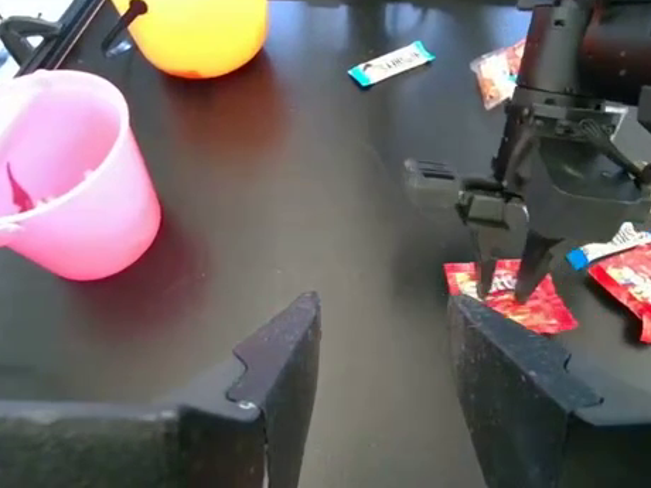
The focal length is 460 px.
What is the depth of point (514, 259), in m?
0.37
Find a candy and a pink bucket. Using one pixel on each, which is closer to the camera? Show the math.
Candy: at (544, 316), depth ≈ 35.4 cm
Pink bucket: at (34, 183), depth ≈ 40.6 cm
Depths: 35.4 < 40.6
Closer to the camera: candy
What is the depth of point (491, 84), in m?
0.48
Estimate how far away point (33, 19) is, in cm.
55.0
